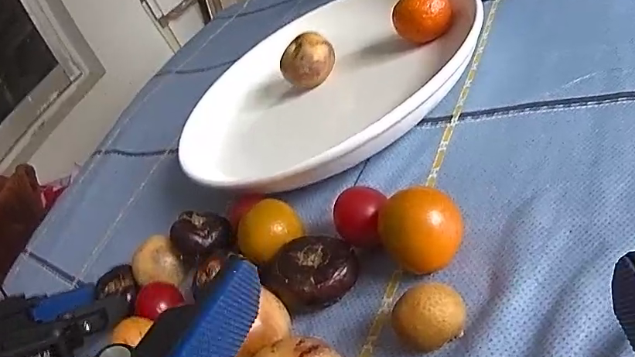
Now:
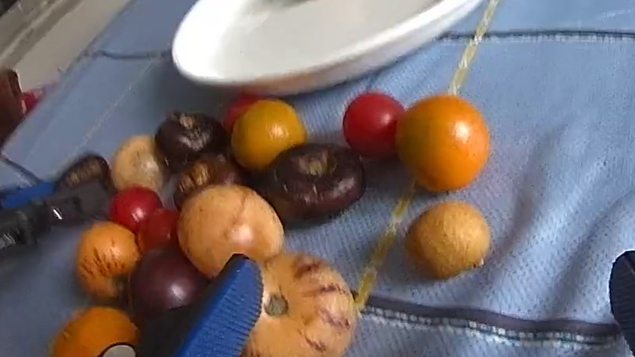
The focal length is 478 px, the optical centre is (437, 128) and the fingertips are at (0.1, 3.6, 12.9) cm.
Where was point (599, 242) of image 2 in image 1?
[566, 305]
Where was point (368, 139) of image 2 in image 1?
[355, 231]
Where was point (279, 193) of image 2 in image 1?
[282, 285]
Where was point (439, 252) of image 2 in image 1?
[419, 328]
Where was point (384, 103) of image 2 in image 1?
[368, 195]
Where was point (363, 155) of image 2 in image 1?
[354, 244]
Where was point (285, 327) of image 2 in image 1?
out of view
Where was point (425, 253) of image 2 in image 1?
[407, 331]
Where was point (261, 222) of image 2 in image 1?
[269, 311]
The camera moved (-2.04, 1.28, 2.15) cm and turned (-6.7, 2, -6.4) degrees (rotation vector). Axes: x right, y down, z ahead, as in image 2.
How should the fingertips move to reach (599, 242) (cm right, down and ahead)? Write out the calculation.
In image 1: (566, 305)
Lens distortion: significant, but it mostly cancels in the depth
With the camera's turn undone = (566, 305) rotated by (6.7, -2, 6.4) degrees = (527, 254)
Parallax in x = 527 - 599 = -72 px
Pixels from centre = 527 - 437 = 90 px
Depth = (focal length * move right - pixels from centre * move ahead) / parallax = (478 * (-2.04) - 90 * 2.15) / (-72) = (-975.12 - 193.5) / (-72) = -1168.62 / (-72) = 16.2 cm
Right of the camera ~ 5.8 cm
Down from the camera ~ 4.1 cm
Offset = (right, down, depth) - fingertips = (5.8, 4.1, 16.2) - (0.1, 3.6, 12.9) = (5.7, 0.5, 3.3) cm
Is that point where the fingertips would close? no
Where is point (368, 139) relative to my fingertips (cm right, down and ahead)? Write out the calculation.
In image 1: (355, 231)
Lens distortion: small
With the camera's turn undone = (355, 231) rotated by (6.7, -2, 6.4) degrees = (331, 164)
Parallax in x = 331 - 368 = -37 px
Pixels from centre = 331 - 437 = -106 px
Depth = (focal length * move right - pixels from centre * move ahead) / parallax = (478 * (-2.04) - (-106) * 2.15) / (-37) = (-975.12 - (-227.9)) / (-37) = -747.22 / (-37) = 20.2 cm
Right of the camera = (x - centre x) * depth / focal length = (368 - 437) * 20.2 / 478 = -2.9 cm
Down from the camera = (y - centre y) * depth / focal length = (139 - 128) * 20.2 / 478 = 0.5 cm
Offset = (right, down, depth) - fingertips = (-2.9, 0.5, 20.2) - (0.1, 3.6, 12.9) = (-3.0, -3.1, 7.3) cm
Is that point where the fingertips would close? no
